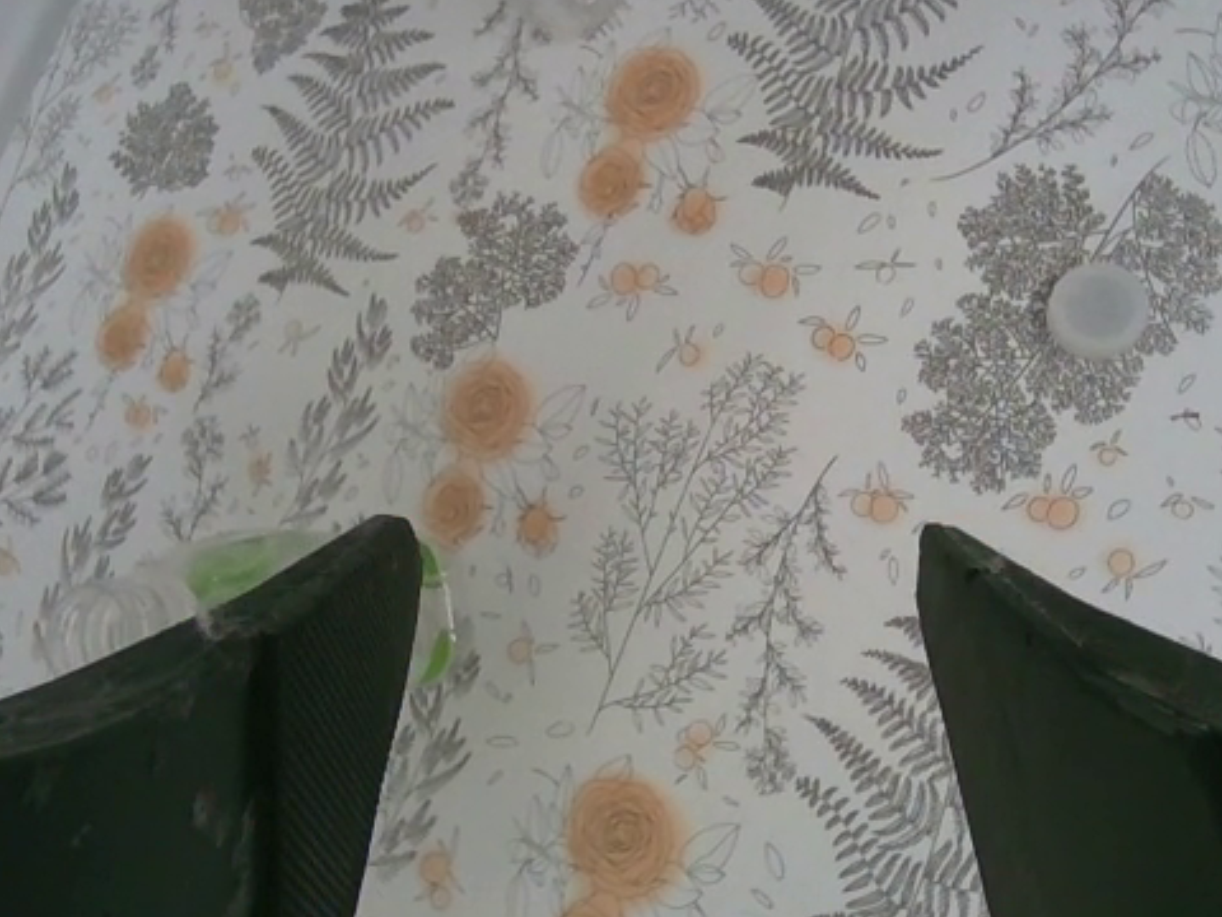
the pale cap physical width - 1.3 in.
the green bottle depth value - 11.7 in.
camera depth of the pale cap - 13.2 in.
